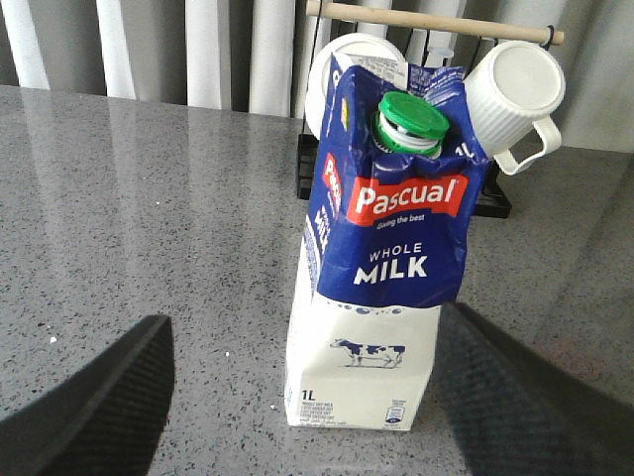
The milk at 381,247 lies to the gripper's right.
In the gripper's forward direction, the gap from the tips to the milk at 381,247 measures 9 centimeters.
